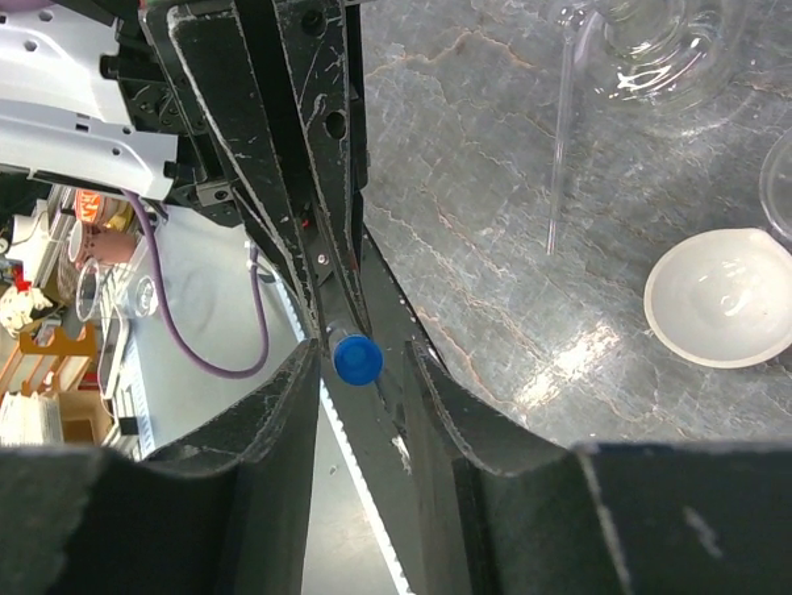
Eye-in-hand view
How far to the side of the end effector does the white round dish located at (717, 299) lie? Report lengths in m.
0.172 m right to line up with the white round dish located at (717, 299).
